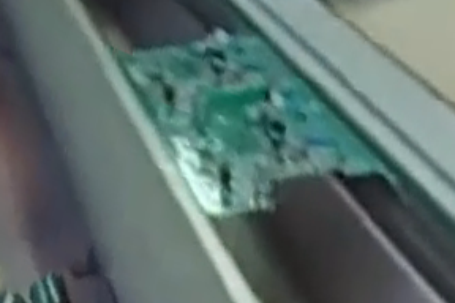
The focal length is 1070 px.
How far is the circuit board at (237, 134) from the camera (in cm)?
59.3
